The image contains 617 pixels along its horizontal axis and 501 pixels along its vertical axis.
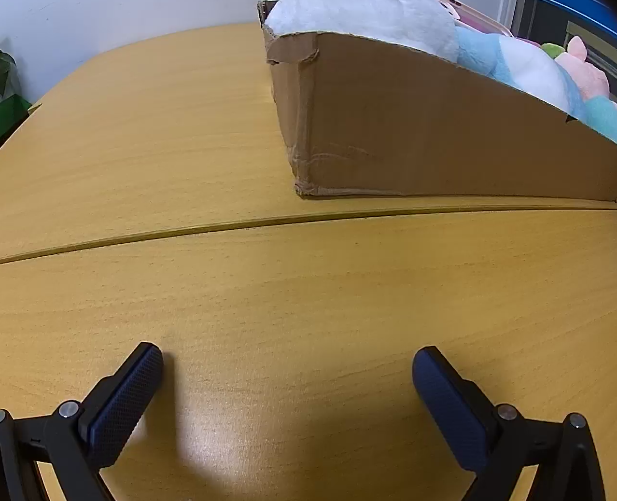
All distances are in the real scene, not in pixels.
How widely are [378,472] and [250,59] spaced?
39.7cm

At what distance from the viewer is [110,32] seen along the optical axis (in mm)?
378

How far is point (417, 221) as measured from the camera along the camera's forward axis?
16.3 centimetres

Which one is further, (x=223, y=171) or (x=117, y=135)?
(x=117, y=135)

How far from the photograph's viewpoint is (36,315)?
10.6 centimetres

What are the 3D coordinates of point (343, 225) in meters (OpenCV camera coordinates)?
(0.019, -0.013, 0.156)

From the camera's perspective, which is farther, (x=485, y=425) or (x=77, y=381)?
(x=77, y=381)

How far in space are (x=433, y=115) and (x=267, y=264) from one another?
0.11 m

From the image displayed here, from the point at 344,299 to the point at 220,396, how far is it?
6.7 cm

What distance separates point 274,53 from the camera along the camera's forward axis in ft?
0.31

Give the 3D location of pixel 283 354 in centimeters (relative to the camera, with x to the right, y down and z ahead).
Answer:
(-1.0, 4.2, 11.4)

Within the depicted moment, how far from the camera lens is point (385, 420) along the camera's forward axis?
0.331 ft

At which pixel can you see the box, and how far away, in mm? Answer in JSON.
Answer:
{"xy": [429, 138], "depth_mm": 135}

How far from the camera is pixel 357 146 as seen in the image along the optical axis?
135mm

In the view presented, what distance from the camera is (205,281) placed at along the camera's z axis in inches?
5.15

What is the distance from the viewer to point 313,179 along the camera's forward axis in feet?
0.49

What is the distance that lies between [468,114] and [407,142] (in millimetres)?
38

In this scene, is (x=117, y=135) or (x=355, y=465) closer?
(x=355, y=465)
